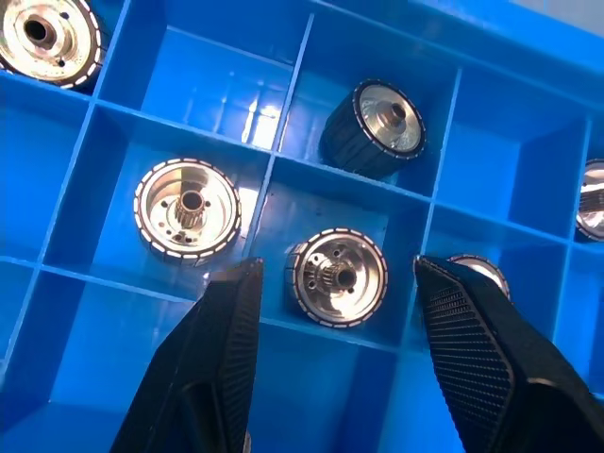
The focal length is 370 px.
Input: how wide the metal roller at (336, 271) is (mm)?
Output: 37 millimetres
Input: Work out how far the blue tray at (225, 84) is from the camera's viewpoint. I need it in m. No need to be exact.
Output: 0.16 metres
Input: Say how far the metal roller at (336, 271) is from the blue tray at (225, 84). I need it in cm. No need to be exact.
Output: 9 centimetres
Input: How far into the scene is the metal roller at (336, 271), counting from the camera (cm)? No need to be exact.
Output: 14 centimetres
